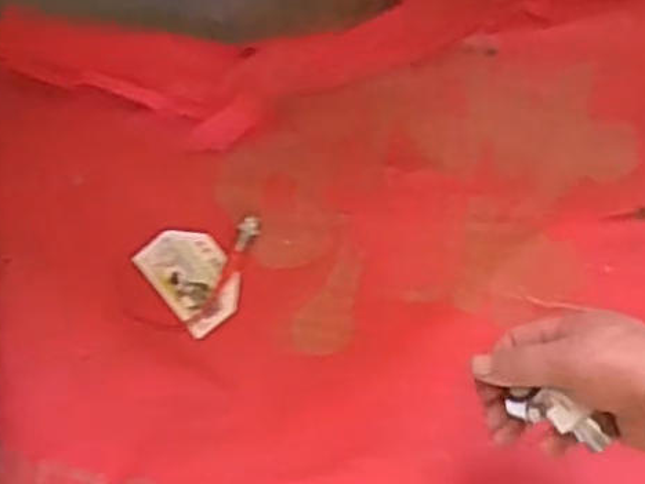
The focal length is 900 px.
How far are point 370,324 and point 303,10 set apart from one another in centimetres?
24.3

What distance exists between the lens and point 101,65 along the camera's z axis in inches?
26.49

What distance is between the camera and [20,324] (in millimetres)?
653

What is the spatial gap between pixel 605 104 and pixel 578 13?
65 mm

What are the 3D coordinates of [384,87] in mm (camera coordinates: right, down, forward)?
(43, -108, 655)

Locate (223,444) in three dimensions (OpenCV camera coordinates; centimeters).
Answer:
(-7.3, 14.8, 64.2)

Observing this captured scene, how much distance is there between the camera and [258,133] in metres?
0.657

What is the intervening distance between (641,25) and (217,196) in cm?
31.4

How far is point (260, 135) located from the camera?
2.156ft

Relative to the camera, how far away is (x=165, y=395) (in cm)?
64.3

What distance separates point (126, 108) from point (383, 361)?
0.865 feet

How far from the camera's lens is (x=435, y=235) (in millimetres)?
646

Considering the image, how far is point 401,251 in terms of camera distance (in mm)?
648

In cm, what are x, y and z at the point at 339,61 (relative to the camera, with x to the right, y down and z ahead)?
(1.0, -12.6, 65.4)

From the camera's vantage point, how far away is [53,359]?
25.54 inches

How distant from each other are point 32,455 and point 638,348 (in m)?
0.421

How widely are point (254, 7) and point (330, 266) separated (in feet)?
0.679

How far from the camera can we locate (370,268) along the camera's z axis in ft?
2.130
